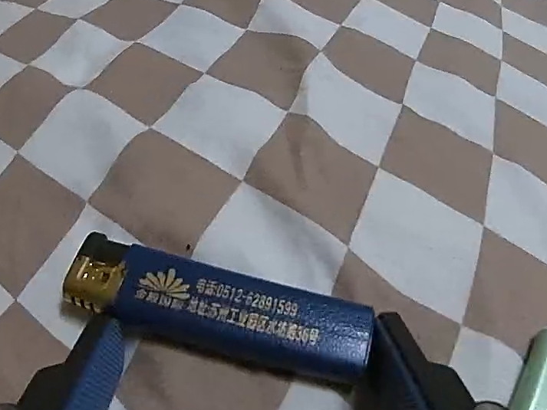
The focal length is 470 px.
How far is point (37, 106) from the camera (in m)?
0.17
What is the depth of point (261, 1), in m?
0.22
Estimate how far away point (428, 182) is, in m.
0.15
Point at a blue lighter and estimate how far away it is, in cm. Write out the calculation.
Location: (247, 319)
Endpoints: (207, 349), (228, 271)
Size in the image = √((228 - 207)² + (349 - 271)²) = 81 px
True size ≈ 2.0 cm
Depth = focal length × true size / size in the image = 470 × 2.0 / 81 = 11.6 cm
